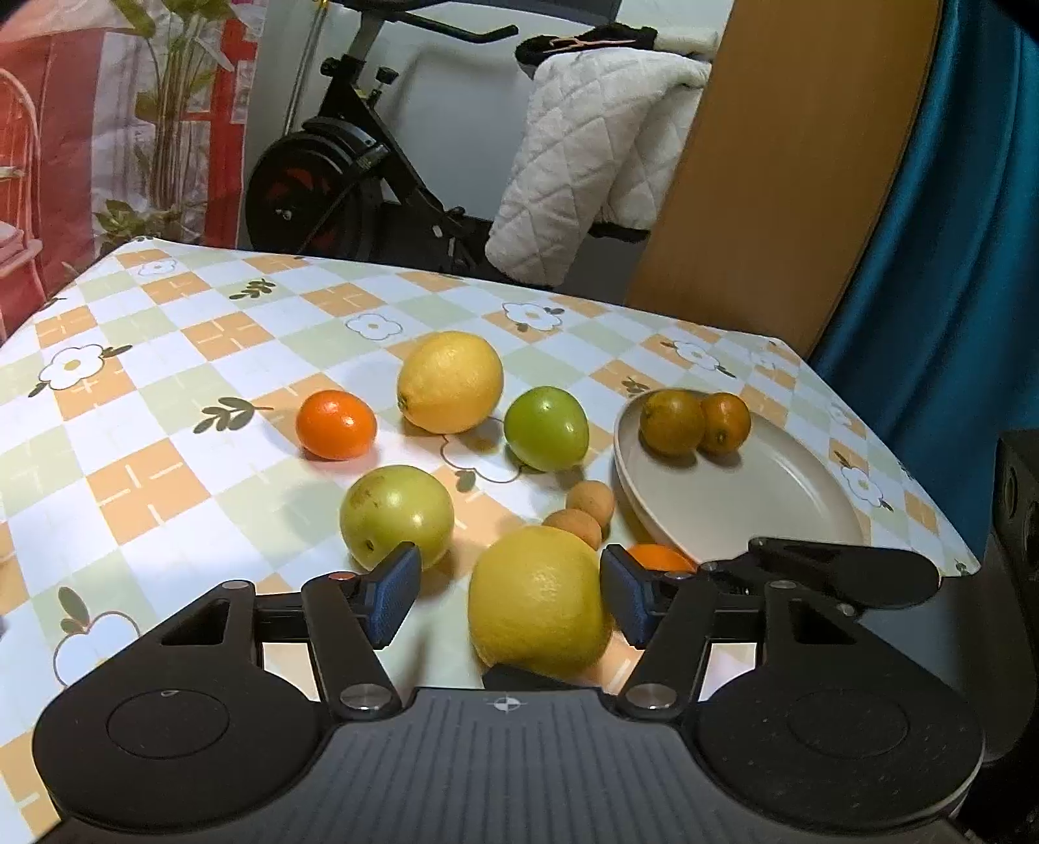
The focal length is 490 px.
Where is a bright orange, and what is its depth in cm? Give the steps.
Position in the image: (337, 426)
Edge pixels: (325, 458), (347, 392)
Size in the image = sqrt((347 - 325)^2 + (458 - 392)^2) = 70 px
Actual size ≈ 3.5 cm
Distance = focal length * actual size / size in the image = 490 * 3.5 / 70 = 24.5 cm
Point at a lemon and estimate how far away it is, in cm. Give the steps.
Position in the image: (452, 379)
Edge pixels: (397, 382), (503, 382)
Size in the image = 503 - 397 = 106 px
Actual size ≈ 5.8 cm
Distance = focal length * actual size / size in the image = 490 * 5.8 / 106 = 26.8 cm
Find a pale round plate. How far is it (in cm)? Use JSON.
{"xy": [705, 505], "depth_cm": 28.6}
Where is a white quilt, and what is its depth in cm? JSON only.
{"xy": [608, 115], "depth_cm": 66.0}
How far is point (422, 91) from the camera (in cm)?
111.1
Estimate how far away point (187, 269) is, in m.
0.365
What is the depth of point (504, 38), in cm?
96.6
